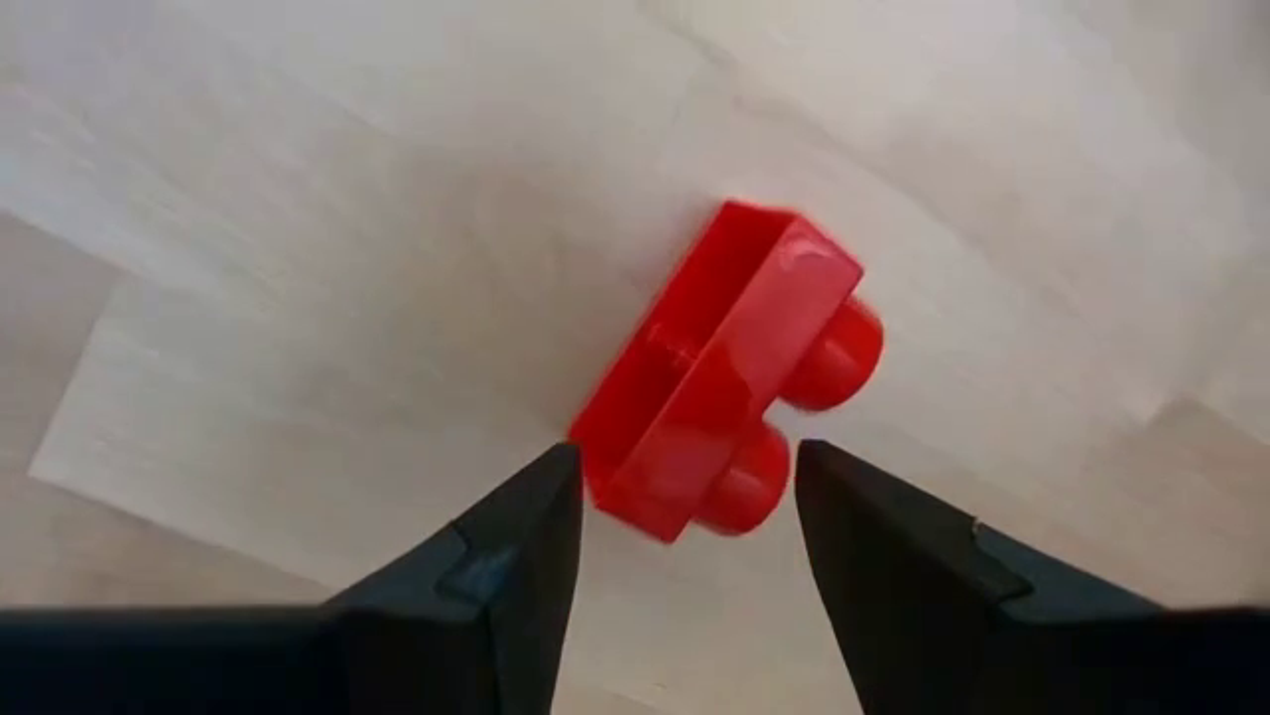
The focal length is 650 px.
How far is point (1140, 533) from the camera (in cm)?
17.5
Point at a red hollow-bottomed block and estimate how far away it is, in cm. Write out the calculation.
Pixel: (757, 330)
Edge pixels: (635, 524), (829, 241)
Size in the image = sqrt((829 - 635)^2 + (524 - 241)^2) = 343 px
Real size ≈ 6.2 cm
Depth = focal length * real size / size in the image = 650 * 6.2 / 343 = 11.7 cm
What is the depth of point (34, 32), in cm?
11.7
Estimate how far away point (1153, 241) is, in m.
0.158
